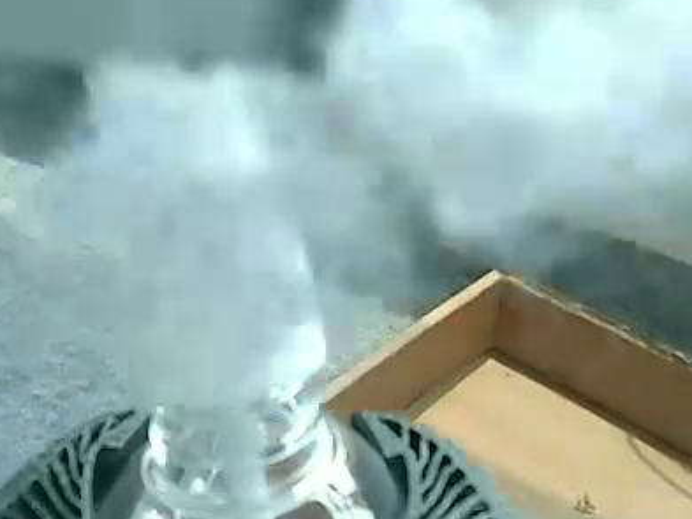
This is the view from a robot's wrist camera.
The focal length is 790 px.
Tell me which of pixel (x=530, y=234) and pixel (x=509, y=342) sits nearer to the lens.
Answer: pixel (x=509, y=342)
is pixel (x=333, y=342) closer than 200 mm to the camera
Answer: no
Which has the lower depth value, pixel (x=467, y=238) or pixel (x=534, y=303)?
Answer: pixel (x=534, y=303)
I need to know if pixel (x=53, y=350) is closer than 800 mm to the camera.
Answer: yes
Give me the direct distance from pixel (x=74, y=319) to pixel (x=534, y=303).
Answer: 209 mm
